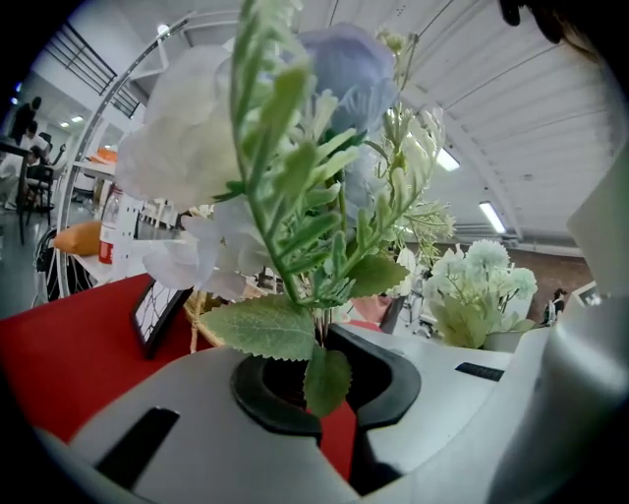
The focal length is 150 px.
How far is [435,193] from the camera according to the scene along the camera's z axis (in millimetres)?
2616

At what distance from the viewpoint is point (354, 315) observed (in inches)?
98.04

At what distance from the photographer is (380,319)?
1.93 metres
